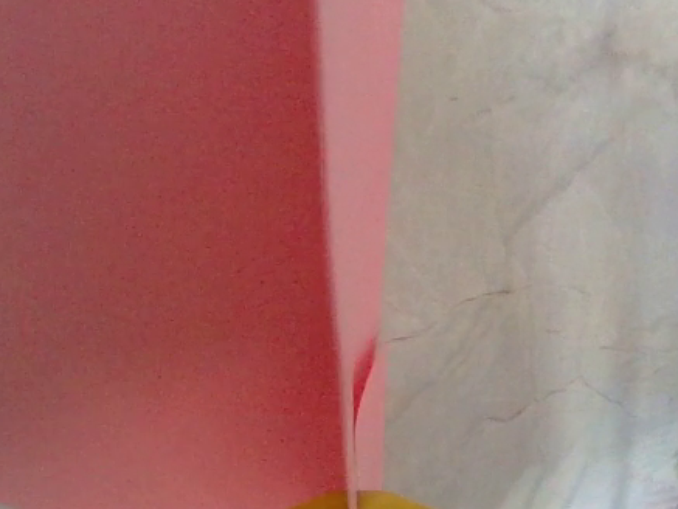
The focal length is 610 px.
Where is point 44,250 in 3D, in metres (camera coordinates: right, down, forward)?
(-0.041, 0.000, 0.084)

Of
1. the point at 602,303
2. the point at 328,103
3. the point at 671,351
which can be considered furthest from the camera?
the point at 671,351

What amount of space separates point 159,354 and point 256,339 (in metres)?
0.019

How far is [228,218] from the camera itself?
0.100 meters

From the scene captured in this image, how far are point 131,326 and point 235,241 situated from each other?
2.2 cm

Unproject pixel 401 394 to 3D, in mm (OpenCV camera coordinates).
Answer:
(17, 38, 164)

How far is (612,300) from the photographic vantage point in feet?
0.807

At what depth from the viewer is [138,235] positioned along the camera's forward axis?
0.092 meters

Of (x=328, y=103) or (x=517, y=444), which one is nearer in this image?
(x=328, y=103)

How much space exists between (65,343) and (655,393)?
1.045 ft

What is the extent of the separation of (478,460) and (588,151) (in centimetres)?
11.0

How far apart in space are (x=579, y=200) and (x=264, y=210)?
138 millimetres

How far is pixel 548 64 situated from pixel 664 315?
0.184 m

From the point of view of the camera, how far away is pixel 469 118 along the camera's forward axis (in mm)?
154

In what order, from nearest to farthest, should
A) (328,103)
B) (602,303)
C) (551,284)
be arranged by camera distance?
(328,103), (551,284), (602,303)

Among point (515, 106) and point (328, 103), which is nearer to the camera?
point (328, 103)

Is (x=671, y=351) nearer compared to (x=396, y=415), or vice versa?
(x=396, y=415)

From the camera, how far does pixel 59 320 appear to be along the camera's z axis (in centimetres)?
8.8

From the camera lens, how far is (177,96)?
0.295 feet

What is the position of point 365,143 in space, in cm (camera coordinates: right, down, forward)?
(0.5, -2.2, 12.4)

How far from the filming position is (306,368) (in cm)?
12.2

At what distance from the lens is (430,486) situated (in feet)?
0.610

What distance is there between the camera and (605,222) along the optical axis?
0.224 meters
